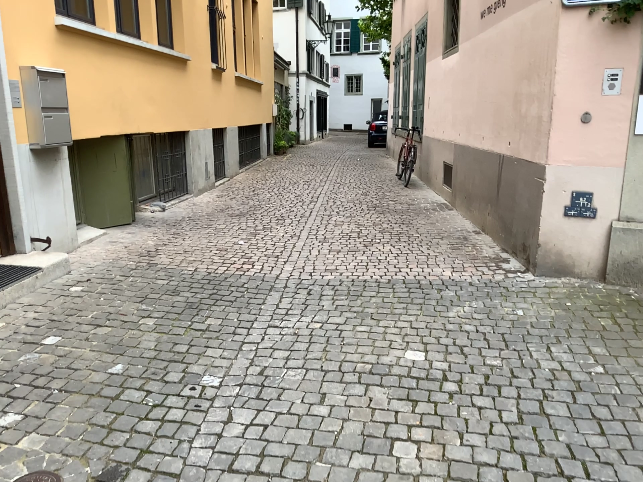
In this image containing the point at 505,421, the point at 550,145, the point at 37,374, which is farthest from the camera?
the point at 550,145

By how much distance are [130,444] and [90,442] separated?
17 cm

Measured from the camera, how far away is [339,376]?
2867 millimetres

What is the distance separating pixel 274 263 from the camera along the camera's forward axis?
4984mm

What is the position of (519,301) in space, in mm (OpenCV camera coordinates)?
(1481, 436, 3871)

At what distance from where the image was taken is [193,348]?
3195 millimetres

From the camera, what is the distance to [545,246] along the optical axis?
4.32m

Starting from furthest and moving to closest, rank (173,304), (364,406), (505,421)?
1. (173,304)
2. (364,406)
3. (505,421)

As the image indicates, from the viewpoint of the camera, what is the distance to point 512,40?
188 inches

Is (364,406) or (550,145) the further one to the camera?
(550,145)

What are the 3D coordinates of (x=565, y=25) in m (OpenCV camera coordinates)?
(1.85, -1.61, 3.96)

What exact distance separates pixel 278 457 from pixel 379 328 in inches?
56.4

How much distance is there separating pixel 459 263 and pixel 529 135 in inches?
49.1

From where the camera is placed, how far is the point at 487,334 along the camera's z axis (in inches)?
131

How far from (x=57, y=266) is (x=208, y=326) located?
1772 millimetres

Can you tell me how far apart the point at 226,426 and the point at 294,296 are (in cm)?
177

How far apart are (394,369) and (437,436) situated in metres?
0.64

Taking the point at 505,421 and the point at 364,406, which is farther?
the point at 364,406

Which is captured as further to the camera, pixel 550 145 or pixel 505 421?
pixel 550 145

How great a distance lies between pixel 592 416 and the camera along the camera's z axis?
243cm

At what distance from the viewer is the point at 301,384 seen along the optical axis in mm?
2801

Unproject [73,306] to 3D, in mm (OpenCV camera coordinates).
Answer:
(-1701, 455, 3725)

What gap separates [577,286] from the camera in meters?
4.11
